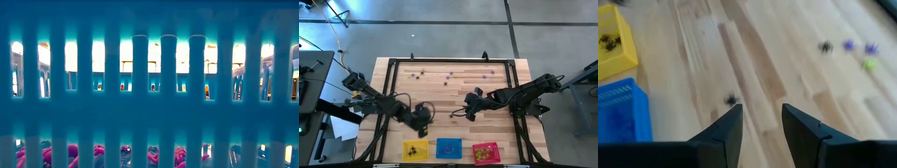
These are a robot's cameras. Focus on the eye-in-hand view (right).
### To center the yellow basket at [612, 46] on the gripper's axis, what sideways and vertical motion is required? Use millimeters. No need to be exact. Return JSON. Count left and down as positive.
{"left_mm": 337, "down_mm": -13}

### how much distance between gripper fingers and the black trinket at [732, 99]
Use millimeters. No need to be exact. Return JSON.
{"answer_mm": 205}

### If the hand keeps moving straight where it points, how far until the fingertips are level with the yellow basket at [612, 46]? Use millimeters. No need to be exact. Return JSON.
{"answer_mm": 267}

